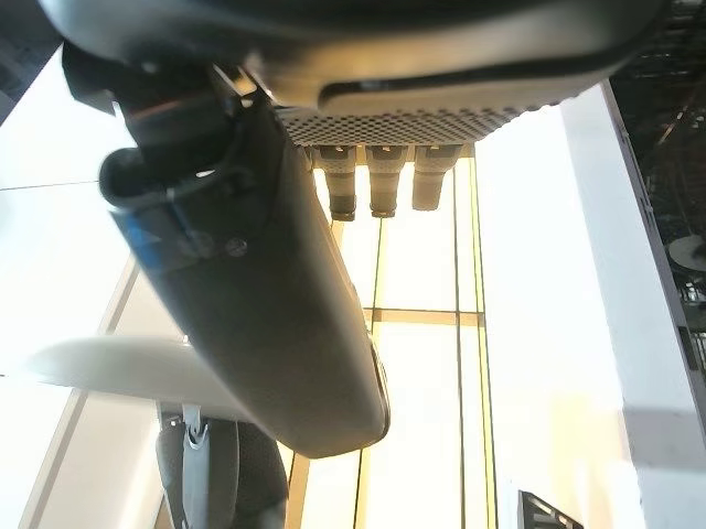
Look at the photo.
How much distance lies between pixel (212, 493) and pixel (338, 398), point to point in mm?
Answer:
125 millimetres.
Could you estimate how far pixel (273, 357) is from the camera in mm?
Answer:
70 millimetres.
What's the straight distance from pixel (252, 129) over to pixel (576, 50) in mm?
Answer:
46 millimetres.
Seen from the camera, which is farther off, pixel (252, 129) or pixel (212, 493)?
Answer:
Pixel (212, 493).
